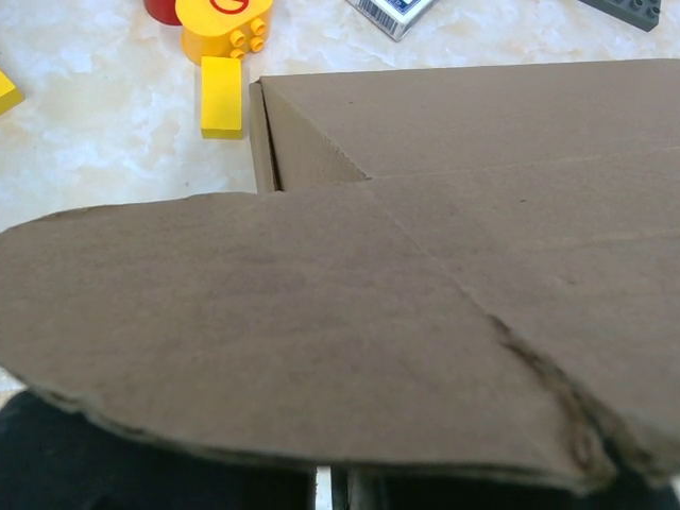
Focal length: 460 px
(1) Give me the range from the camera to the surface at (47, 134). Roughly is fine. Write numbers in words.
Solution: ten inches
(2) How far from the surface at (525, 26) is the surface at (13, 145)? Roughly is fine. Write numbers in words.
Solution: fifteen inches
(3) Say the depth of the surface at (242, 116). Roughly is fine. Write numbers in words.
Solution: eleven inches
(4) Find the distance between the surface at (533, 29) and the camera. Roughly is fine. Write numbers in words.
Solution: fourteen inches
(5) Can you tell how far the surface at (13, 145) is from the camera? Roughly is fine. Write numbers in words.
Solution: ten inches
